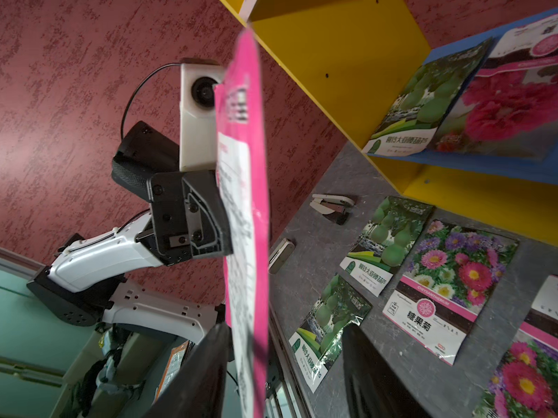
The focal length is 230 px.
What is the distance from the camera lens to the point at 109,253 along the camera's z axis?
0.329 m

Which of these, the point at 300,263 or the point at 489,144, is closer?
the point at 489,144

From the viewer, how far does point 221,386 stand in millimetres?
90

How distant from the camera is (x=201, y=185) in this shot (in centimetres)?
16.5

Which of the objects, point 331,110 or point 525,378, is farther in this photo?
point 331,110

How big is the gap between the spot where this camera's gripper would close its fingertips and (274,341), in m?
0.515

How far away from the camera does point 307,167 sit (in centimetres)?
81.6

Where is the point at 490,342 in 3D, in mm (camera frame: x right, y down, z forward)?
(248, 146, 275)

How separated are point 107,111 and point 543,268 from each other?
2.858 ft

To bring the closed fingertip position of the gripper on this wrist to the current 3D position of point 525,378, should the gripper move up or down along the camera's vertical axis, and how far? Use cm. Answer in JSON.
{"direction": "down", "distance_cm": 11.3}

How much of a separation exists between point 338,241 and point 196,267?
497 millimetres

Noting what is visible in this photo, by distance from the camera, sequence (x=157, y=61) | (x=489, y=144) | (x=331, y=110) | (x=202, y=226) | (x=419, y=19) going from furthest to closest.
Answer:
(x=157, y=61) > (x=419, y=19) > (x=331, y=110) > (x=489, y=144) > (x=202, y=226)

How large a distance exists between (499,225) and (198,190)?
15.45 inches

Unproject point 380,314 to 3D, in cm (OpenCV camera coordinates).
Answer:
(16.9, 16.4, 39.1)

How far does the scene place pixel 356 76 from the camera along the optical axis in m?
0.367

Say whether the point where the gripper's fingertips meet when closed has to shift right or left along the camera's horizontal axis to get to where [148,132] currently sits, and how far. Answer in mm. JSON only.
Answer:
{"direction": "left", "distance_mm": 135}

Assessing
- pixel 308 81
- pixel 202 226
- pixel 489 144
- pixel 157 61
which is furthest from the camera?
pixel 157 61

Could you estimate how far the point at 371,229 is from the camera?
0.493 metres

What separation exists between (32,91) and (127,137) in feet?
1.855

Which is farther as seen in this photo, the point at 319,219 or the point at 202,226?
the point at 319,219

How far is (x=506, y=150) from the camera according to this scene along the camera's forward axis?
0.220 metres

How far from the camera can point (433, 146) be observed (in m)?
0.289

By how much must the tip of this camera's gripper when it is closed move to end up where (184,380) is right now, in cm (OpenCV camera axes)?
(-2.8, -0.3, -2.8)

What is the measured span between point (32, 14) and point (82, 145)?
265 millimetres

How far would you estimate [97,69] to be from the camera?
57.1 cm

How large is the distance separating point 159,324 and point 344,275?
0.372 meters

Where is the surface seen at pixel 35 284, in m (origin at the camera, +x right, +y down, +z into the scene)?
(-0.360, 0.104, 0.350)
